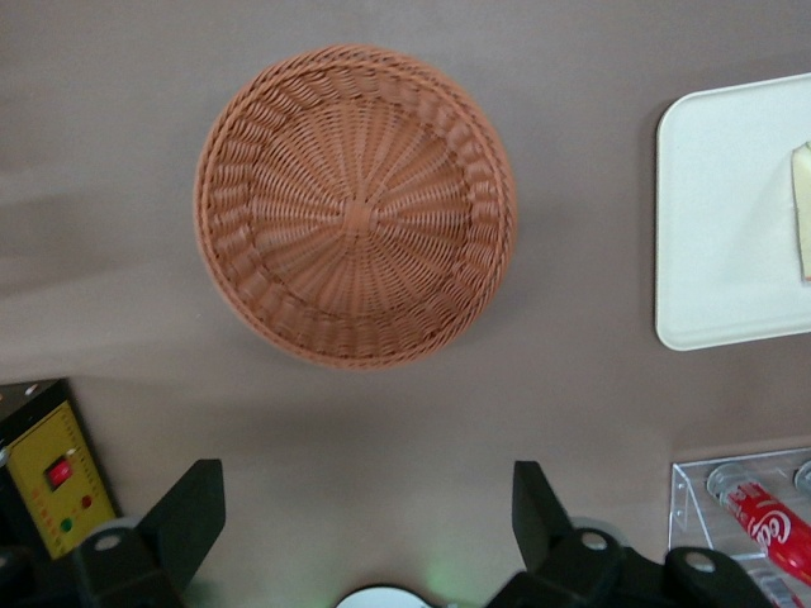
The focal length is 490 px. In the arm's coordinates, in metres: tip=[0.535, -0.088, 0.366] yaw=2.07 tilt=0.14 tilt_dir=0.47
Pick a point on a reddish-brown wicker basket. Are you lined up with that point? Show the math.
Reddish-brown wicker basket: at (356, 190)
Where the gripper would land: (396, 255)
Offset right in the picture ≈ -0.038 m
Offset up in the picture ≈ 0.065 m
Picture right, in the arm's axes = (cos(yaw), sin(yaw)) = (cos(2.07), sin(2.07)) = (-0.479, 0.878)
Picture up, in the arm's axes = (-sin(yaw), cos(yaw)) = (-0.878, -0.479)
Move = offset right · picture right + offset up · picture up = -0.038 · (-0.479, 0.878) + 0.065 · (-0.878, -0.479) = (-0.039, -0.064) m
Target = tip + move = (0.535, -0.088) + (-0.039, -0.064) = (0.496, -0.152) m
Length of the move = √((-0.039)² + (-0.064)²) = 0.075 m
Lined up (within 0.02 m)? 0.075 ≥ 0.02, so no
